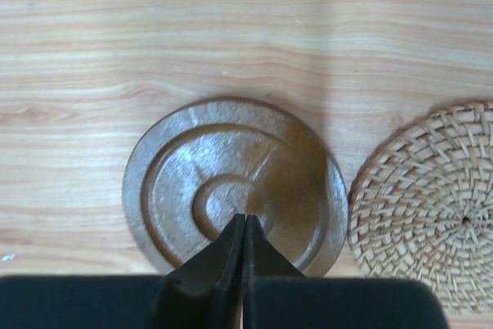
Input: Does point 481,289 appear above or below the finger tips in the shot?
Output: In the shot, point 481,289 is below the finger tips.
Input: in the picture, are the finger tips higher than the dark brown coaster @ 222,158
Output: No.
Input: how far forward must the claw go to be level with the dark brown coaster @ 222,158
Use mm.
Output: Roughly 18 mm.
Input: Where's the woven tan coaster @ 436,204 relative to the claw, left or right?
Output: Right, judging by the image.
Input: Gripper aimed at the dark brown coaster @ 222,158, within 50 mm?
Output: yes
